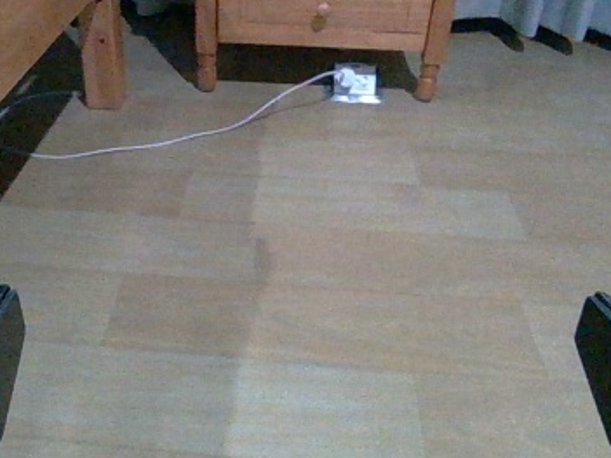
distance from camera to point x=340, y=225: 98cm
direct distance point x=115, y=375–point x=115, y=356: 3cm
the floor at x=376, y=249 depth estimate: 95cm
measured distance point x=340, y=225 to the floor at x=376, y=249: 7cm
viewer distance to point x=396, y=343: 82cm
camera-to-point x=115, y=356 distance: 76cm
